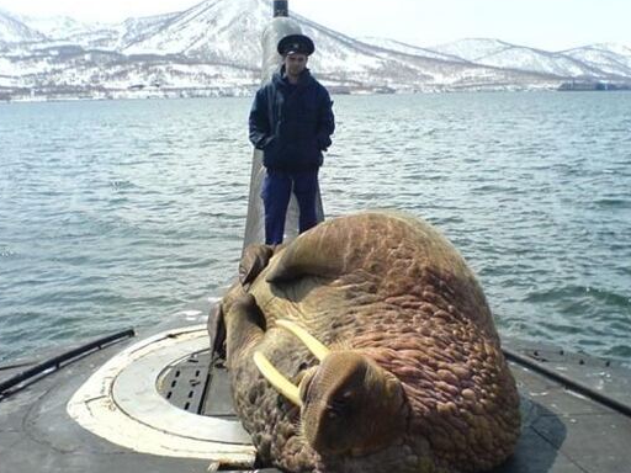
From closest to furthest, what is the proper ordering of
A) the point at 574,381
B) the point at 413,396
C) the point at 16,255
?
the point at 413,396 → the point at 574,381 → the point at 16,255

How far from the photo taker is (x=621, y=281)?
59.9 ft

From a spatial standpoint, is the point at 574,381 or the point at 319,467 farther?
the point at 574,381

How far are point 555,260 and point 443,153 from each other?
1217 inches

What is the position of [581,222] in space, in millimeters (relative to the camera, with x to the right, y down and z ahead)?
(8103, -433, 25173)

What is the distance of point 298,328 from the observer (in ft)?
17.3

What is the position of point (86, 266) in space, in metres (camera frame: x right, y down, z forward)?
(-5.87, 0.78, 21.46)

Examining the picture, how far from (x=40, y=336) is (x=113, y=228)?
10.1 meters

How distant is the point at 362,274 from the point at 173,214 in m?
23.6

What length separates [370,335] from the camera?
4.86m

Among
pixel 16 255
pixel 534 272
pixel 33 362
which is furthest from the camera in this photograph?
pixel 16 255

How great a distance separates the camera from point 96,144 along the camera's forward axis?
68.7m

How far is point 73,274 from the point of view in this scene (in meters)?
20.8

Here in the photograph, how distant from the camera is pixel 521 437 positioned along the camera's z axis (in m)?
5.52

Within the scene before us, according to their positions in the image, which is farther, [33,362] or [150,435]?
[33,362]

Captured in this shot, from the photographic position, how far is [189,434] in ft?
18.6

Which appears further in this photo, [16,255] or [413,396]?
[16,255]

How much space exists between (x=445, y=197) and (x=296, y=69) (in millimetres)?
23406

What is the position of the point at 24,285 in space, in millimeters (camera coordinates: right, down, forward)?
(-6901, 1154, 19823)

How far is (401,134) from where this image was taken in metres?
72.0

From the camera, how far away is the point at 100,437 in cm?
570

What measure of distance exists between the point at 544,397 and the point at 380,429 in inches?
108

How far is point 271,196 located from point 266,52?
18.5ft
